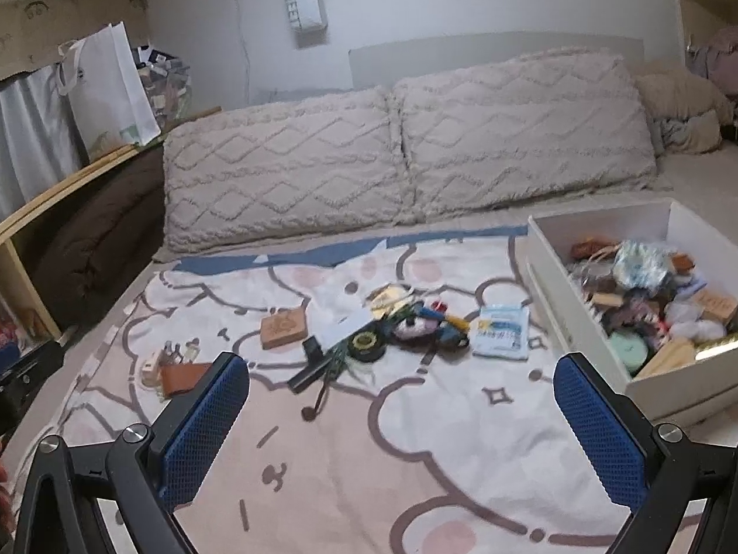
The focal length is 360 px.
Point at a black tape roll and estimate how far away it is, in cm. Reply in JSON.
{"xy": [365, 346], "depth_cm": 44.7}
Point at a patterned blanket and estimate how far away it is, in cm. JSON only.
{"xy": [440, 481], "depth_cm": 28.6}
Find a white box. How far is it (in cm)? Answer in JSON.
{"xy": [687, 394], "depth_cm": 22.9}
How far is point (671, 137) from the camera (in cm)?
88.2
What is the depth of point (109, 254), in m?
0.617
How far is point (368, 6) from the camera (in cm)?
105.8
